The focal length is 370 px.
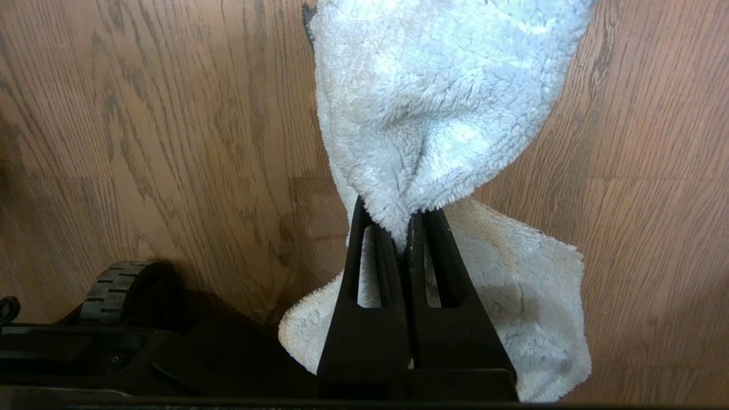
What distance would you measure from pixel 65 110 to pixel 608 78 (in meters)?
0.668

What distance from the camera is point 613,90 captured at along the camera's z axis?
42.2 cm

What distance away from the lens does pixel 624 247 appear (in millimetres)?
514

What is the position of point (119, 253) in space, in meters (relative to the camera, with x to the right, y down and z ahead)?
(-0.363, 0.059, 0.545)

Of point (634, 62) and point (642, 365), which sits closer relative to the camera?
point (634, 62)

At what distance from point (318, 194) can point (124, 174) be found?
0.871ft

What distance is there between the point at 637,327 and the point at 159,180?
74.0cm

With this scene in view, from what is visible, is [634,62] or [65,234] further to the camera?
[65,234]

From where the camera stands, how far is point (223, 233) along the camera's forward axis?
1.707ft

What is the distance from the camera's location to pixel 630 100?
0.428 meters

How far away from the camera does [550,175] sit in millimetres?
468

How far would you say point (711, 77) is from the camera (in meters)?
0.417

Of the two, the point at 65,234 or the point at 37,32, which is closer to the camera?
the point at 37,32

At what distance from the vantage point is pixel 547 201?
484mm

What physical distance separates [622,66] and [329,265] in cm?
44.1

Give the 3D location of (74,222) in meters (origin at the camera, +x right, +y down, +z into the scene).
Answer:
(-0.420, 0.013, 0.532)

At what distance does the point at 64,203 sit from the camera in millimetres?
521
